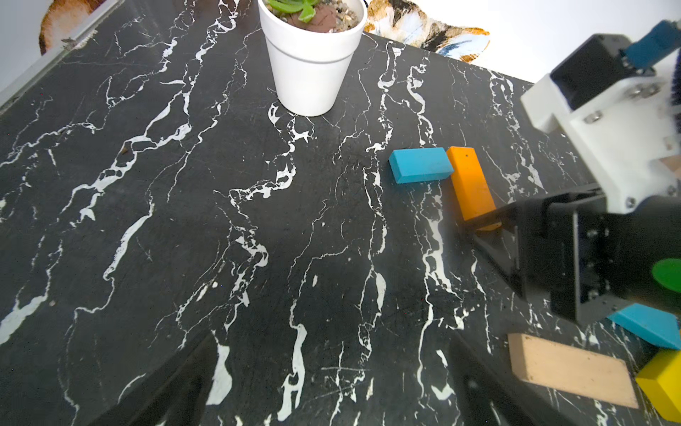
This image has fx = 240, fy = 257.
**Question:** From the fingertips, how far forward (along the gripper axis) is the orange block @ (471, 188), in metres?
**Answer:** 0.159 m

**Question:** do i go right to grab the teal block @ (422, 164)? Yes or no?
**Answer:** yes

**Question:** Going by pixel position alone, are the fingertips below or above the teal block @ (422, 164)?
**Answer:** below

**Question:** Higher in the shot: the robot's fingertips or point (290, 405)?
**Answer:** the robot's fingertips

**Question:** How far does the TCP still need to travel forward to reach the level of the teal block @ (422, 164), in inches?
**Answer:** 6.7 in

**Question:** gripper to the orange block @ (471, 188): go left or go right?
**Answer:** right

